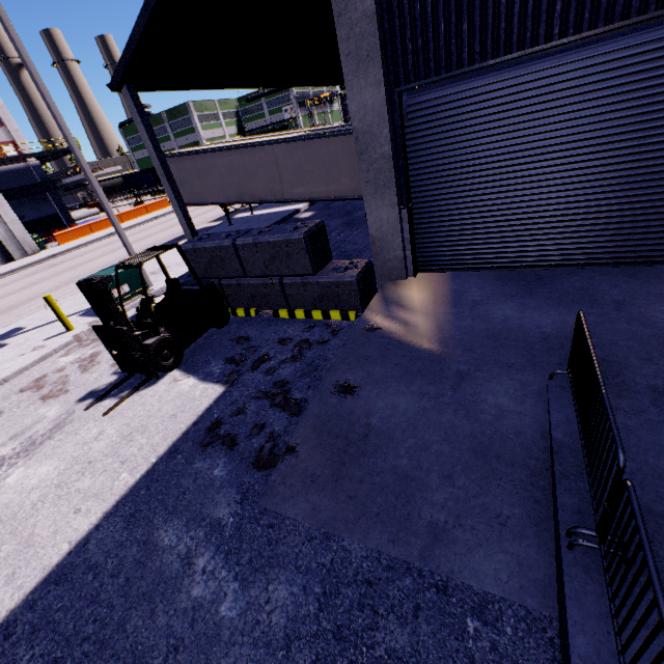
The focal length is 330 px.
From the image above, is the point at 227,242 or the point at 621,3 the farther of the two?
the point at 227,242

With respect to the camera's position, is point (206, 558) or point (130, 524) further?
point (130, 524)

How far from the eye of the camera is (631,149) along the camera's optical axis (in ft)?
16.5

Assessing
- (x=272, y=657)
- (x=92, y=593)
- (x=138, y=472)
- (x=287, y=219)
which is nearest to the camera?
(x=272, y=657)

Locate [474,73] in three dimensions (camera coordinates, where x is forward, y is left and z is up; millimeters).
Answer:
(5379, -2311, 4194)

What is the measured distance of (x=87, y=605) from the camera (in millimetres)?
3412

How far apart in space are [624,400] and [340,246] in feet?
38.5

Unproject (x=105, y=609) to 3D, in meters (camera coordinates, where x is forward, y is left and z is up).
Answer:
(3.34, 2.28, -2.79)

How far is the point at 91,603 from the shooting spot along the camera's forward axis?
342cm

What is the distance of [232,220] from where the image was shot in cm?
2088

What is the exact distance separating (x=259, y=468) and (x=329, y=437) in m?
1.01

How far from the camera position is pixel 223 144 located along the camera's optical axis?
723 inches

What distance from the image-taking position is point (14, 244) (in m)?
27.4

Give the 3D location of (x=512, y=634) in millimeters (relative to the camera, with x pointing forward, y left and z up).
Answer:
(2549, -1382, -2322)

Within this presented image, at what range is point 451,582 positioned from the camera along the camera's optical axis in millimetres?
2906

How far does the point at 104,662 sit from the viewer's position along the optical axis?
2.97 meters

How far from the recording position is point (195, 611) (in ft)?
10.3

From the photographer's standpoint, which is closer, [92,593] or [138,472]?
[92,593]

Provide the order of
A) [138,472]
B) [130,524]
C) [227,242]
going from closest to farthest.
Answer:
1. [130,524]
2. [138,472]
3. [227,242]

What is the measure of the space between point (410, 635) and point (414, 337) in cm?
372

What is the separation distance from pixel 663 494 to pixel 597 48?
18.8ft

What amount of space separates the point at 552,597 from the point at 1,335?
15702mm

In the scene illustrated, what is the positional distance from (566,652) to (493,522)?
993mm
